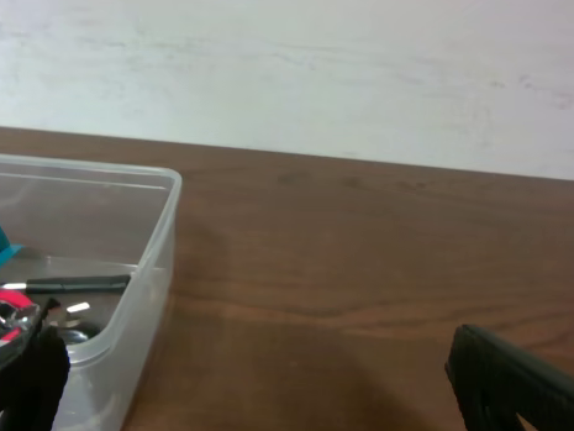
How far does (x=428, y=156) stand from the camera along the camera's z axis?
2.059ft

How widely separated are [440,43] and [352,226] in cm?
28.0

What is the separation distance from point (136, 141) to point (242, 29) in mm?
238

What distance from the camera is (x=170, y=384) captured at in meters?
0.270

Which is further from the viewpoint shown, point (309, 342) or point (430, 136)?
point (430, 136)

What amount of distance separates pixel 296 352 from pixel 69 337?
0.536 feet

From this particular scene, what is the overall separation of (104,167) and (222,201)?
0.599ft

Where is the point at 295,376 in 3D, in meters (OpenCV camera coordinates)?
(0.006, 0.115, 0.290)

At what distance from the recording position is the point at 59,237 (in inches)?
13.79

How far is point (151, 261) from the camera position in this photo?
24.3 cm

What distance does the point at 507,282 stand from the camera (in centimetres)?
41.0

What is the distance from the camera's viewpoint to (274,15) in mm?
513

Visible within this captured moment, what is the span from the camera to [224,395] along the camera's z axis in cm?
26.9

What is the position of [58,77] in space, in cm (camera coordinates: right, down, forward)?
(-33.4, -20.3, 55.6)

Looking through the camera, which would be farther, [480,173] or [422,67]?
[480,173]

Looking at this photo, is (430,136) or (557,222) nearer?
(557,222)

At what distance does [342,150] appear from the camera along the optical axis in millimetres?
623

